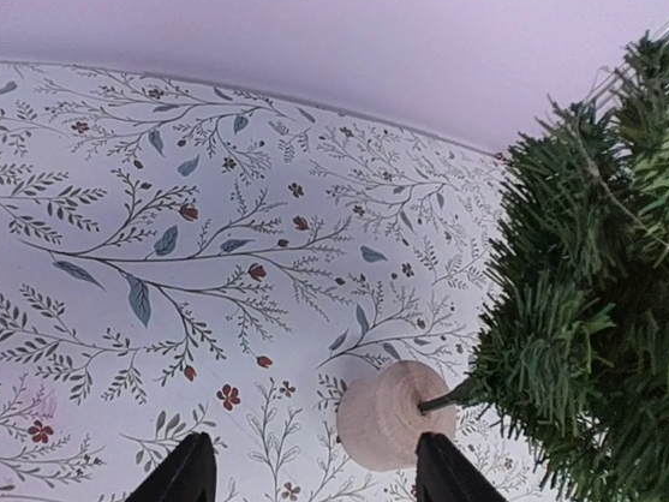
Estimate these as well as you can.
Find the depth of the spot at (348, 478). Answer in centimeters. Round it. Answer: Depth: 27 cm.
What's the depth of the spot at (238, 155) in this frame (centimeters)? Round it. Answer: It's about 38 cm away.
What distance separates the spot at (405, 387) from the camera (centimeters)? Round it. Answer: Maybe 28 cm.
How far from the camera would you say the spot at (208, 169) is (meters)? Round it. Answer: Roughly 0.35 m.
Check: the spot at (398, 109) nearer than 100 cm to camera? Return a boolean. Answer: true
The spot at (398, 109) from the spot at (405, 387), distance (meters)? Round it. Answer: Around 0.44 m, point to point.
